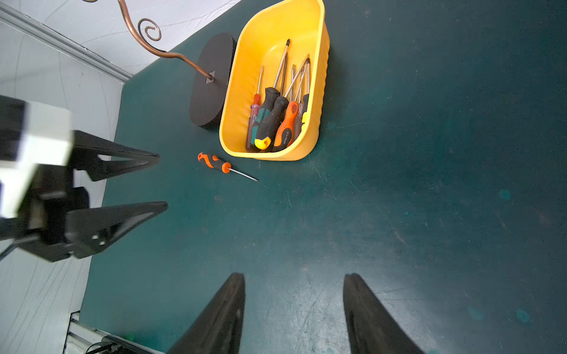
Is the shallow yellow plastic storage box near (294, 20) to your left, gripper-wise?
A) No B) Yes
A)
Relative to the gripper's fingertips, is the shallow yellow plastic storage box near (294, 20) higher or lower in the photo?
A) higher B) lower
A)
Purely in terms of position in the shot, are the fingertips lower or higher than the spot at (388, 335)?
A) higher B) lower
A)
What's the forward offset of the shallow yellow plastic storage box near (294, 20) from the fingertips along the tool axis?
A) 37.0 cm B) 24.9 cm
A)
